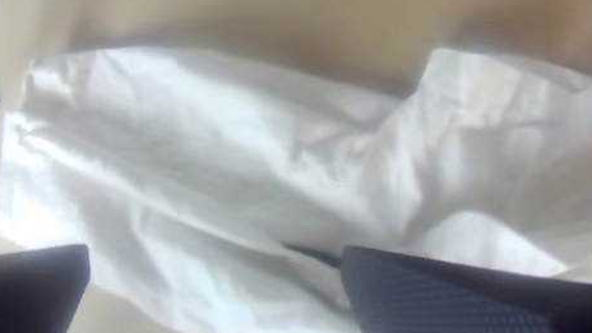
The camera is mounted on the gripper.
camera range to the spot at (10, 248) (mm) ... 465
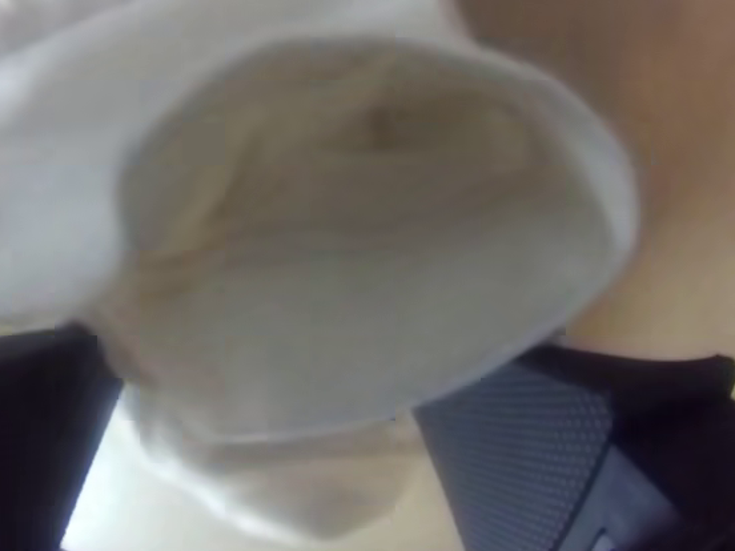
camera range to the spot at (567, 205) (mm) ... 99
